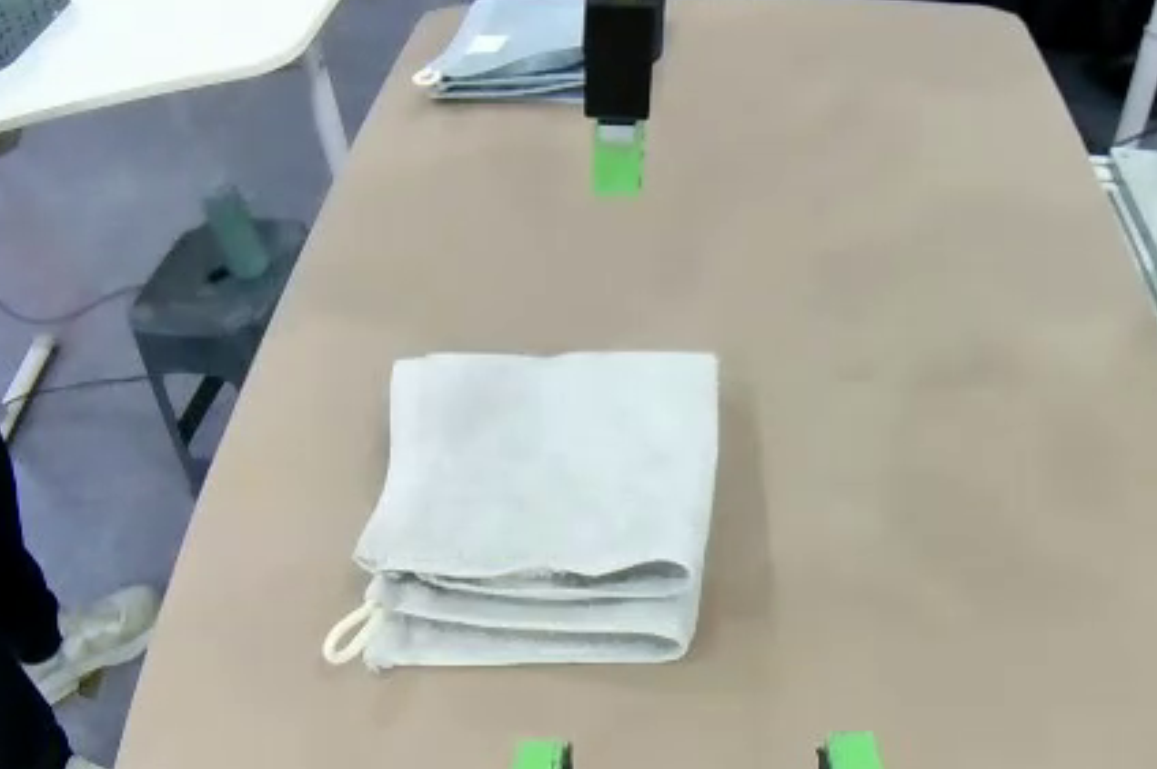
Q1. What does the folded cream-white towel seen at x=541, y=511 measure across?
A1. 179 mm

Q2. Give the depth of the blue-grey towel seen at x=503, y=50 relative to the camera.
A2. 789 mm

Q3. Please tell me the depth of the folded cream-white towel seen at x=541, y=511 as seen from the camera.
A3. 521 mm

